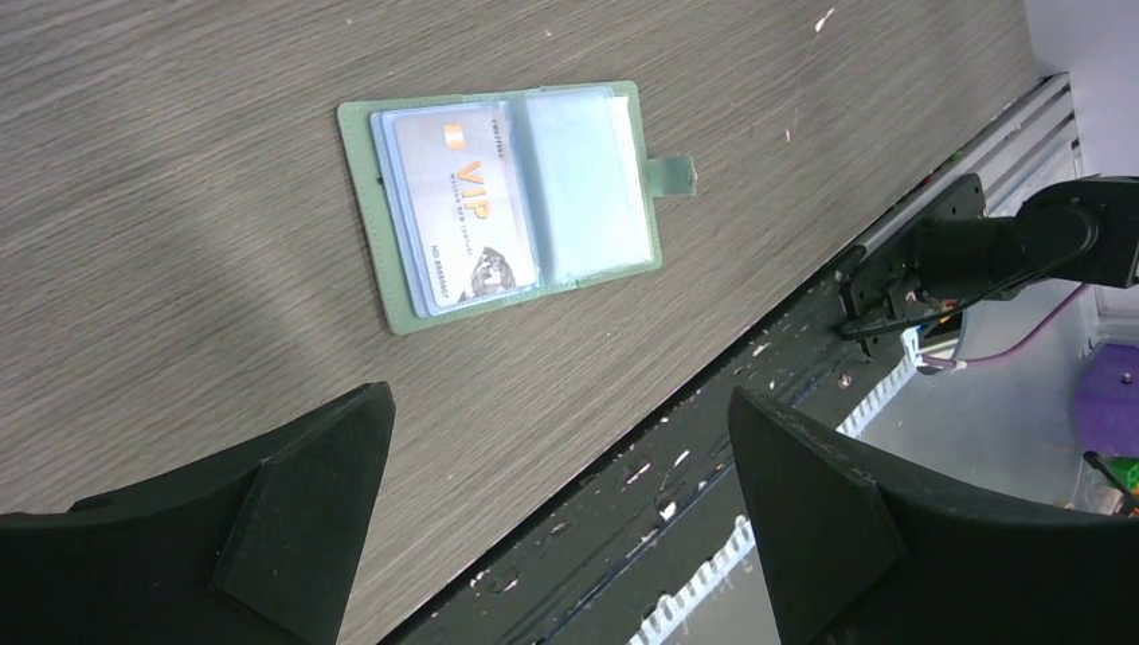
Input: How wide does the hand have to open to take the holder at (x=504, y=202)?
Output: 10.1cm
Input: what depth is the VIP card at (x=464, y=215) at
Output: 27.3cm
Input: Which is closer to the camera if you compare the holder at (x=504, y=202) and the table at (x=161, y=161)?
Output: the table
